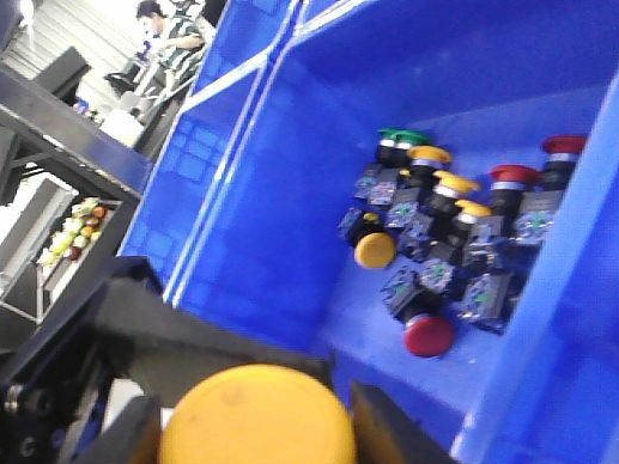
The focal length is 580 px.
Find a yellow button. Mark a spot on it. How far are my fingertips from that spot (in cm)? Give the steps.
Where the fingertips would meet: pixel (255, 433), depth ≈ 11.7 cm
Yellow button: pixel (256, 457), depth ≈ 9.2 cm
Forward = object depth - fingertip depth = 9.2 - 11.7 = -2.5 cm
Right of the fingertips ≈ 0.0 cm
Down from the fingertips ≈ -0.3 cm
Distance = √(forward² + right² + down²) = √((-2.5)² + 0.0² + (-0.3)²) = 2.5 cm
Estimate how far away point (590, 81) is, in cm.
42.3
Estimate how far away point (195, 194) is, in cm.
106.7
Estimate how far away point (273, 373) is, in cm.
10.6
